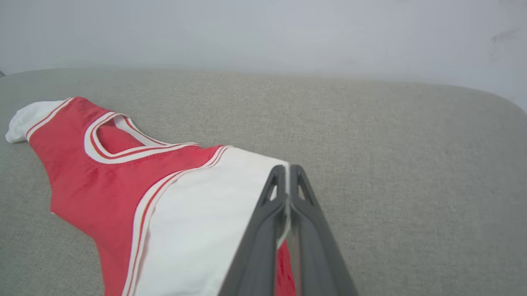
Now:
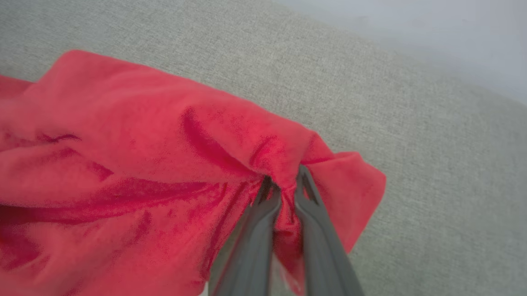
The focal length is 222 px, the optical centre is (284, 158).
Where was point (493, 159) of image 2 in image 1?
[405, 110]
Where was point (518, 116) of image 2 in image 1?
[421, 87]
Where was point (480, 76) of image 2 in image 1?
[412, 81]
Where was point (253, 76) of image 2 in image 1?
[257, 104]
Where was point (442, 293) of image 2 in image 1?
[388, 176]
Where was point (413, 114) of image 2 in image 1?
[348, 100]
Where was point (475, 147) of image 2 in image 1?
[391, 107]
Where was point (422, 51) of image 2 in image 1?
[365, 78]
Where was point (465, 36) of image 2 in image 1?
[385, 60]
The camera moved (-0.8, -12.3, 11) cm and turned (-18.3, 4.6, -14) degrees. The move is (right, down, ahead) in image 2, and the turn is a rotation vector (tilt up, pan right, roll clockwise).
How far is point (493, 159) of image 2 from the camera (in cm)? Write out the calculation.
Match in image 1: (405, 110)
Lens distortion: too large to triangulate
Estimated depth ≈ 17.9 cm
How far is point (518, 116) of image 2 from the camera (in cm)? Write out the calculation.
Match in image 1: (421, 87)
Lens distortion: too large to triangulate
Estimated depth ≈ 20.7 cm
